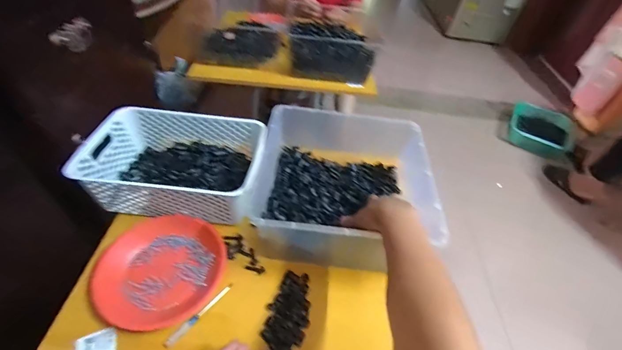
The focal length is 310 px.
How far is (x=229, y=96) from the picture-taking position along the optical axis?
175.8 cm

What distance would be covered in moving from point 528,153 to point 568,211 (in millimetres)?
323

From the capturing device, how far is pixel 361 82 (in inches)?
40.30

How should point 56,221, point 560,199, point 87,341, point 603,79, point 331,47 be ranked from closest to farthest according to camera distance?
point 87,341 < point 56,221 < point 331,47 < point 560,199 < point 603,79

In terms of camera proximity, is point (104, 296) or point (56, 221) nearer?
point (104, 296)

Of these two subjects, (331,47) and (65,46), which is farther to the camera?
(331,47)

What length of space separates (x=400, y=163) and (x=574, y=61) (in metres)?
2.20

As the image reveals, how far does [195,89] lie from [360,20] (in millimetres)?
855

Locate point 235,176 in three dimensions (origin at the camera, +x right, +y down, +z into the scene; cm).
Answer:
(-15.8, 0.2, 64.8)

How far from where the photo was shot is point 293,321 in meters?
0.48

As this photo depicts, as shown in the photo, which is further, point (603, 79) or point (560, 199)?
point (603, 79)

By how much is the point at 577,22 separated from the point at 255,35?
222.3 centimetres

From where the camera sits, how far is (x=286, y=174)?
635mm

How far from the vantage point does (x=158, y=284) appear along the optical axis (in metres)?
0.51

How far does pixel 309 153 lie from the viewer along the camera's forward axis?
27.93 inches

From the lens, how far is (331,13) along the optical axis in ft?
4.10

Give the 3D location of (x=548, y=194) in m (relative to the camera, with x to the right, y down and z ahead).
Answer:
(1.152, 0.093, 1.501)

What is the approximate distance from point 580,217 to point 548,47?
1464 mm

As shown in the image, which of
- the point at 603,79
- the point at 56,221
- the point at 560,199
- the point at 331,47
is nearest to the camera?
the point at 56,221

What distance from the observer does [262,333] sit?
470 mm

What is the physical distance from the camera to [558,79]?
2.16 metres

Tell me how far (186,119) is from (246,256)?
0.32 m

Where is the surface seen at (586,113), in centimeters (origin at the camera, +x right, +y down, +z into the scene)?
(170.6, -37.9, 191.5)
